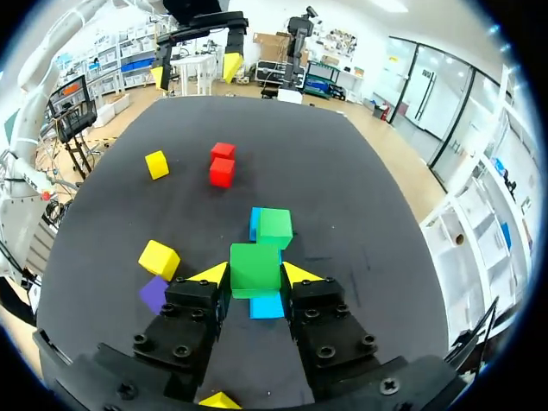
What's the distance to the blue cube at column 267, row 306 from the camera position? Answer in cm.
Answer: 14.5
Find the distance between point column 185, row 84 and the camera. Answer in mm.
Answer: 2154
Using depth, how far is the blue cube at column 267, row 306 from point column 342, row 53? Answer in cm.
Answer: 511.3
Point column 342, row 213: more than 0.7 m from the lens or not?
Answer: no
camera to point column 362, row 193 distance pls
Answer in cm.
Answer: 31.4
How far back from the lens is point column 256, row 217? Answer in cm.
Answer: 20.5
